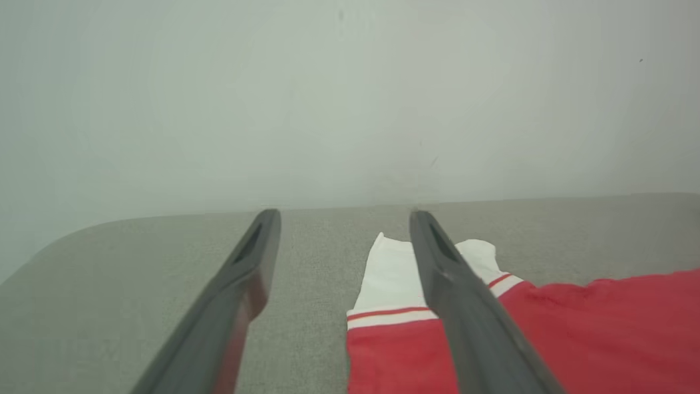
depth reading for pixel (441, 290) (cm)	8
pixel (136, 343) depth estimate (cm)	24
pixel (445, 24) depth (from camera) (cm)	54
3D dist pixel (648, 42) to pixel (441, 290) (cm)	80
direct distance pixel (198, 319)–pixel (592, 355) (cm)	29
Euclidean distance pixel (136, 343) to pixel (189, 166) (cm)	39
